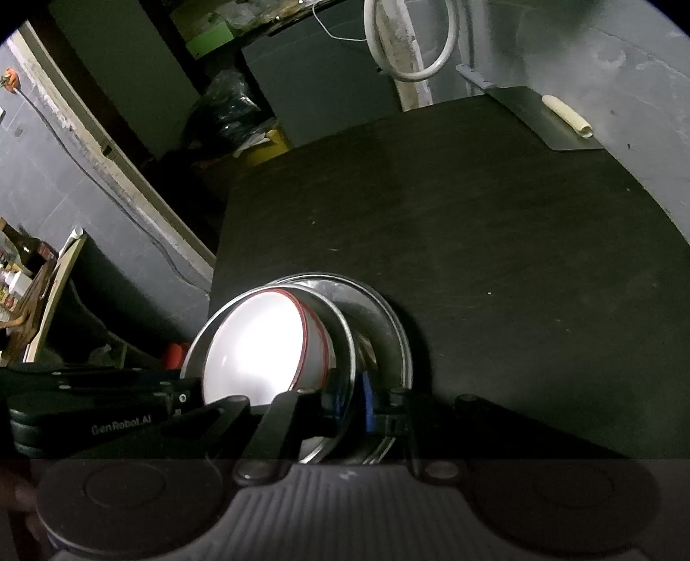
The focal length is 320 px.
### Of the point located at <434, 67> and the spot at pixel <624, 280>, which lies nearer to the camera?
The spot at pixel <624, 280>

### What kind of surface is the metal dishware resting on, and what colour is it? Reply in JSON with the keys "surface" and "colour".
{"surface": "tabletop", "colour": "black"}

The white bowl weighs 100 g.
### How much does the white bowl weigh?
The white bowl weighs 100 g.

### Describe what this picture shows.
A black gripper is at a dark table holding a white bowl nested in round metal dishware, with grey walls and a cluttered area behind.

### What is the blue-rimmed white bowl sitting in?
The white bowl's rim is red, not blue, and it is sitting in a round metal dish.

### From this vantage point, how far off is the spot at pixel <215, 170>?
148.0 cm

